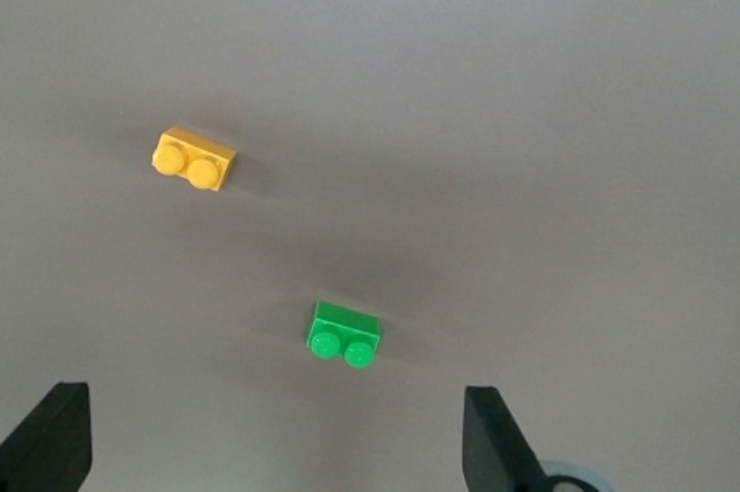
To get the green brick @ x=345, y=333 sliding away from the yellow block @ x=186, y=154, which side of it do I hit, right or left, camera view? Left.
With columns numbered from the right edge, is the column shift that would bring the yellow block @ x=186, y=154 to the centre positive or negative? Negative.
